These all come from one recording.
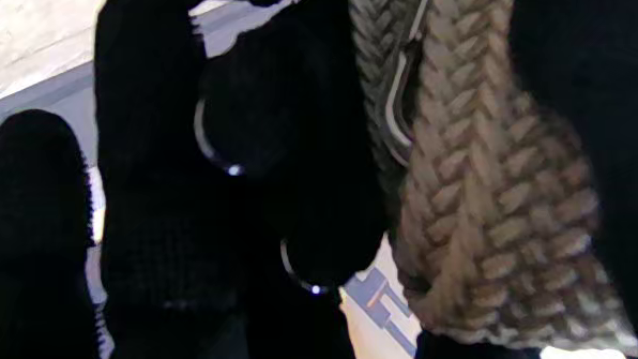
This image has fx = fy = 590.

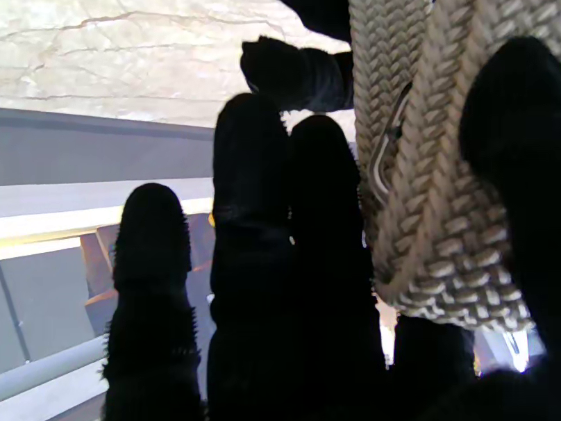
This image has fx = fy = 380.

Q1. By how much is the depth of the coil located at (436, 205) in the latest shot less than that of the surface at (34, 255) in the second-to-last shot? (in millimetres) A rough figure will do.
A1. 23

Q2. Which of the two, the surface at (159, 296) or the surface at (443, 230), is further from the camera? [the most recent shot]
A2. surface at (159, 296)

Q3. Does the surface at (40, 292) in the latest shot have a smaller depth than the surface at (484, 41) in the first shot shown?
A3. no

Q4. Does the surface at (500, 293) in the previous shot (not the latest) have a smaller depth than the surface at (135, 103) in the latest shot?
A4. yes

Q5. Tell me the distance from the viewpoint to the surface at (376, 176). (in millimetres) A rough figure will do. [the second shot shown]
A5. 102

